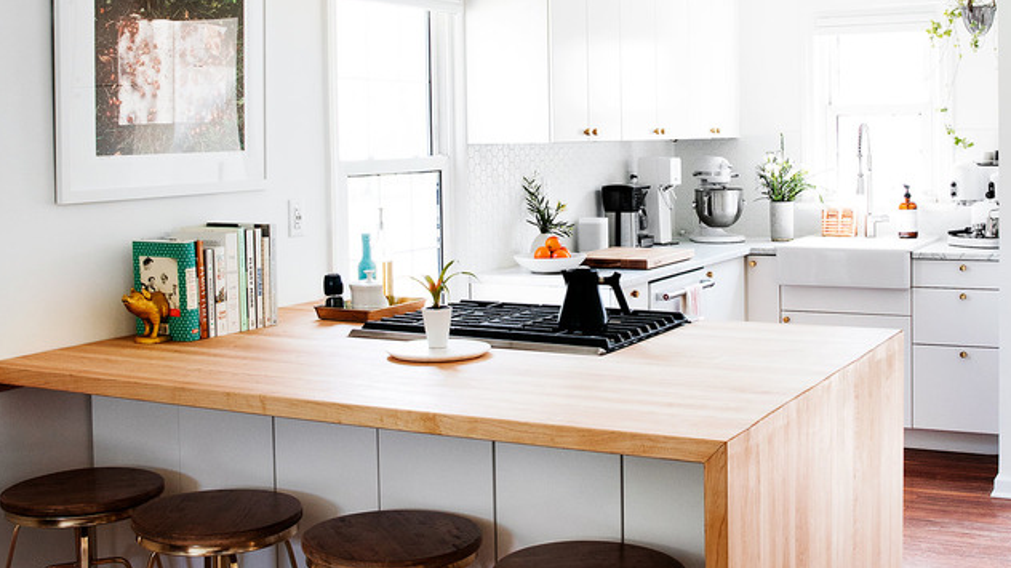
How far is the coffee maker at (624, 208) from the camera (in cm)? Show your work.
Edge pixels: (632, 177), (632, 247)
Real size ≈ 33.7 cm
Apparent size = 247 − 177 = 70 px
Focal length ≈ 1300 px
Depth = focal length × real size ÷ apparent size = 1300 × 33.7 ÷ 70 = 625.9 cm
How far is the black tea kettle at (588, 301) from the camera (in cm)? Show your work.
Edge pixels: (560, 312), (631, 312)
Real size ≈ 18.7 cm
Apparent size = 631 − 560 = 71 px
Depth = focal length × real size ÷ apparent size = 1300 × 18.7 ÷ 71 = 342.4 cm
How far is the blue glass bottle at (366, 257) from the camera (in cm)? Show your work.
Edge pixels: (367, 233), (367, 280)
Real size ≈ 15.4 cm
Apparent size = 280 − 233 = 47 px
Depth = focal length × real size ÷ apparent size = 1300 × 15.4 ÷ 47 = 426.0 cm
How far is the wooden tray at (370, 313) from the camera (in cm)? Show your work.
Edge pixels: (316, 316), (421, 308)
Real size ≈ 31.4 cm
Apparent size = √((421 − 316)² + (316 − 308)²) = 105 px
Depth = focal length × real size ÷ apparent size = 1300 × 31.4 ÷ 105 = 388.8 cm
